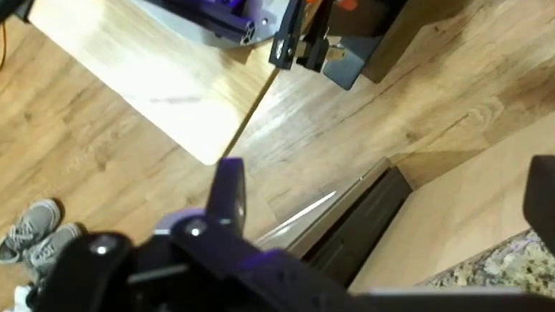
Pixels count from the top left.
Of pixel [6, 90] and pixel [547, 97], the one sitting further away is pixel [6, 90].
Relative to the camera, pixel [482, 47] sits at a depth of one hundred eighteen centimetres.
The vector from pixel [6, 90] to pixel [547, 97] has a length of one hundred sixty-two centimetres.
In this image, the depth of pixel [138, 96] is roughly sixty-five centimetres.
